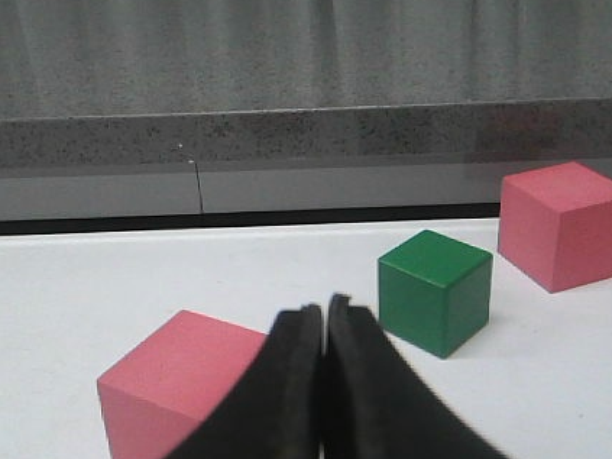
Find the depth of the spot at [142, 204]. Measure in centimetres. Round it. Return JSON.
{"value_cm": 58}
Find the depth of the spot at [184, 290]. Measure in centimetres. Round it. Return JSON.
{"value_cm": 50}
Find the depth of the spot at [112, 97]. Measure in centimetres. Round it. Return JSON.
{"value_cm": 57}
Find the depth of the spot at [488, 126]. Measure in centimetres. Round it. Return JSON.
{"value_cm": 52}
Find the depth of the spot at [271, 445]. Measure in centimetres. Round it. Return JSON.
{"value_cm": 8}
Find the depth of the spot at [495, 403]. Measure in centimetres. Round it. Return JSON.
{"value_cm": 38}
